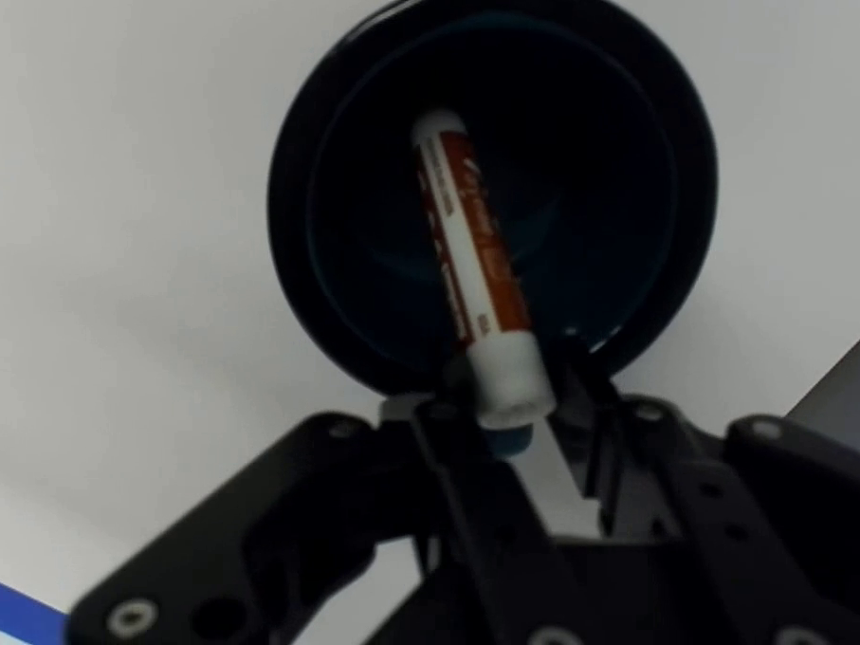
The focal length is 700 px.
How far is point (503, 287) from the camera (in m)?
0.163
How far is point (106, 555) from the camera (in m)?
0.291
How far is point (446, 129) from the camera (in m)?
0.188
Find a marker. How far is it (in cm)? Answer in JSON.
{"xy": [465, 238], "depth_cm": 17.1}
